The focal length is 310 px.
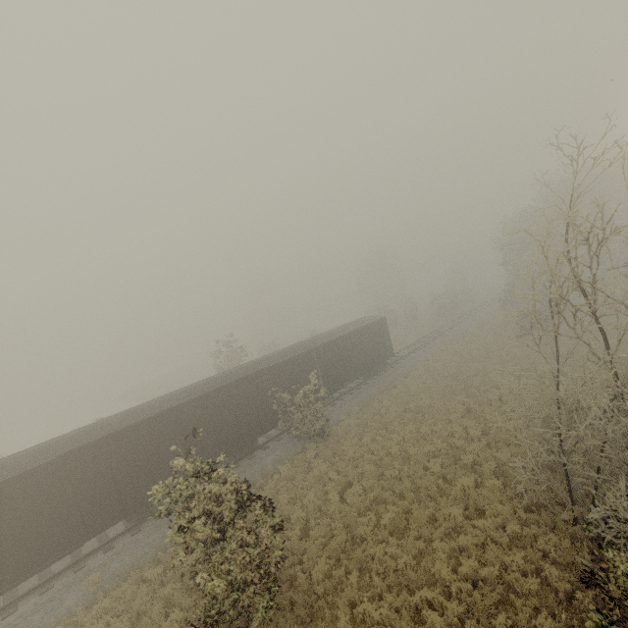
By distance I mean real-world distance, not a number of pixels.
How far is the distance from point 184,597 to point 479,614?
29.3 feet

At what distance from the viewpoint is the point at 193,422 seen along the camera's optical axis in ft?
51.3

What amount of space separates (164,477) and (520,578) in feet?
45.5

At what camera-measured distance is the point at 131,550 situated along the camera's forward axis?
43.0 feet

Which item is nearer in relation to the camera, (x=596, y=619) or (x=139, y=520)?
(x=596, y=619)

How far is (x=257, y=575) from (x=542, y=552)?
26.4ft

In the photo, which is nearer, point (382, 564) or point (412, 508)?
point (382, 564)

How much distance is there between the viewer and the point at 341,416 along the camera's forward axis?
20.9m

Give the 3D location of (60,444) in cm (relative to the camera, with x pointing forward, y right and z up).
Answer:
(1284, -1037, -531)

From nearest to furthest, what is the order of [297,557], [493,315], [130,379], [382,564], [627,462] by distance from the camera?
[627,462]
[382,564]
[297,557]
[493,315]
[130,379]

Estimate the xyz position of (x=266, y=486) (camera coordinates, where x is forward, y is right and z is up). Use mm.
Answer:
(15672, -2375, -8595)

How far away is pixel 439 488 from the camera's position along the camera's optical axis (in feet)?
43.0

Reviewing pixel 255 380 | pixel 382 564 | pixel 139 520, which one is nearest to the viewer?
pixel 382 564

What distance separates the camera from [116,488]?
43.3 ft

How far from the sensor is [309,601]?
31.0 feet

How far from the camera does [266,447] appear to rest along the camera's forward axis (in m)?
18.9

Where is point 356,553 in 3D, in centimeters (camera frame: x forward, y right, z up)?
(1041, 141, -795)

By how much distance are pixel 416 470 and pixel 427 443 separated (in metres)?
2.28

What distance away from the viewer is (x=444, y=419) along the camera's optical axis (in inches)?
710

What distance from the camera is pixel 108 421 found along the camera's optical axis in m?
14.3
